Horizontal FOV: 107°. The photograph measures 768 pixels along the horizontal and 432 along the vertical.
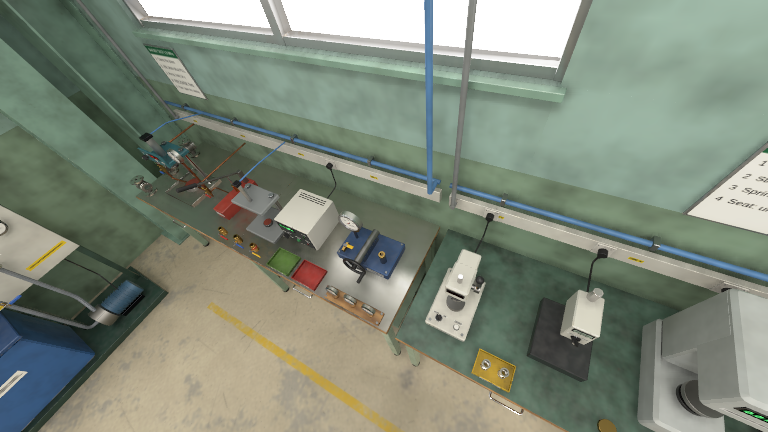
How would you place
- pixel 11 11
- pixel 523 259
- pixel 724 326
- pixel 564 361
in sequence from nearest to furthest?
pixel 724 326 → pixel 564 361 → pixel 523 259 → pixel 11 11

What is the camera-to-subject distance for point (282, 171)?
2.225 meters

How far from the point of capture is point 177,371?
2.226 m

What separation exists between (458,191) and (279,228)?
1.154m

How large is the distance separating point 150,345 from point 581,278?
317.6 centimetres

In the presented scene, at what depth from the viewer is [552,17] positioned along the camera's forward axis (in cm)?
81.6

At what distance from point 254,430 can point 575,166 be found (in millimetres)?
2428

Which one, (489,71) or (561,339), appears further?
(561,339)

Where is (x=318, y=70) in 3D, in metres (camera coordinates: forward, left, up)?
(1.267, 0.290, 0.644)

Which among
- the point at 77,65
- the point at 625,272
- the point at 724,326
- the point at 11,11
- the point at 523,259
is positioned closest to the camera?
the point at 724,326

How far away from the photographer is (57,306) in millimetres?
2516

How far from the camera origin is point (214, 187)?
2.207 metres

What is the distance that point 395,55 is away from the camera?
41.92 inches

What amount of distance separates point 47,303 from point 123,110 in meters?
1.783

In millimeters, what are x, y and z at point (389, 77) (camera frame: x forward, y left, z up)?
(1115, -21, 540)

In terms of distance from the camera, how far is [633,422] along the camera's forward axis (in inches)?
43.45

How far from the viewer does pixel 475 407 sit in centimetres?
184.4

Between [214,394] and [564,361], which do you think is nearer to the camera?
[564,361]

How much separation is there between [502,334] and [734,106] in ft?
3.574

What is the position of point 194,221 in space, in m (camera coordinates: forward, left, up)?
(2.037, 1.349, -0.039)

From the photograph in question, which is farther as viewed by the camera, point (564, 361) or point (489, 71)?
point (564, 361)

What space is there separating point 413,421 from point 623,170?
6.002 ft

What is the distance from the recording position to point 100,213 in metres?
2.570
